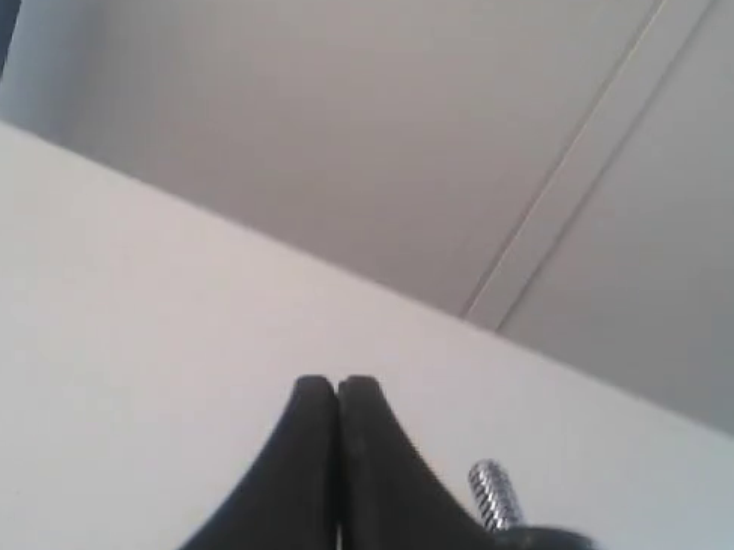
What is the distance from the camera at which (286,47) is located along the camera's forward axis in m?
0.965

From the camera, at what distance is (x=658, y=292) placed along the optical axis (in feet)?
3.520

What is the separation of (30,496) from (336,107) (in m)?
0.730

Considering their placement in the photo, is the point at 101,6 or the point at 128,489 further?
the point at 101,6

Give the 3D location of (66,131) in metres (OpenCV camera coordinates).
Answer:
(-0.429, -0.205, 1.031)

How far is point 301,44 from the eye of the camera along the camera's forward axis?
962 mm

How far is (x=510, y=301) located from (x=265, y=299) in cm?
55.9

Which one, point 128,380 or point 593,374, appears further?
point 593,374

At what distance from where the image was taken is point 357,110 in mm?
995

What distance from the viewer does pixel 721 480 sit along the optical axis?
0.700 m

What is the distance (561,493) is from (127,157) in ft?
2.488

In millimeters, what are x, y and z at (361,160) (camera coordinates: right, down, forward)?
(-7, -161, 1024)

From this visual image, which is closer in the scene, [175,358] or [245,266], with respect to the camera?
[175,358]

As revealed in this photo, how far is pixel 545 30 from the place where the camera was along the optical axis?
938 mm

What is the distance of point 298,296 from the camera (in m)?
0.646

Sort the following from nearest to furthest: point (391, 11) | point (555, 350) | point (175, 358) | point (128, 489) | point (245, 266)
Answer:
point (128, 489) → point (175, 358) → point (245, 266) → point (391, 11) → point (555, 350)

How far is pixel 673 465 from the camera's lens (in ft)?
2.243

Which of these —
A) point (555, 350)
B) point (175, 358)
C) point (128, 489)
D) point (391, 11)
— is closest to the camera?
point (128, 489)

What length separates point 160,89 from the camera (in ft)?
3.274

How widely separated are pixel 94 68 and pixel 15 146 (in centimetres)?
36.6

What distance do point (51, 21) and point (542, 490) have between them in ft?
2.776

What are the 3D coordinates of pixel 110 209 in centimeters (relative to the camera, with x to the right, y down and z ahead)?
(-22.5, -5.7, 63.7)

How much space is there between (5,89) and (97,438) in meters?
0.781
